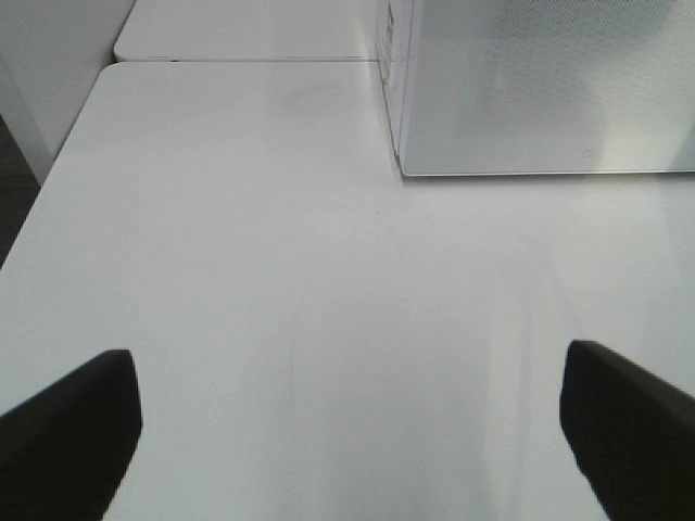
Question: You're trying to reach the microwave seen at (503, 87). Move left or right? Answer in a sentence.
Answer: To grasp the microwave seen at (503, 87), the jaws have to slide right.

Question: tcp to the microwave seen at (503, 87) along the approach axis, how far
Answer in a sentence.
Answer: Along the tool axis, the microwave seen at (503, 87) sits beyond the tool tip by 0.372 m.

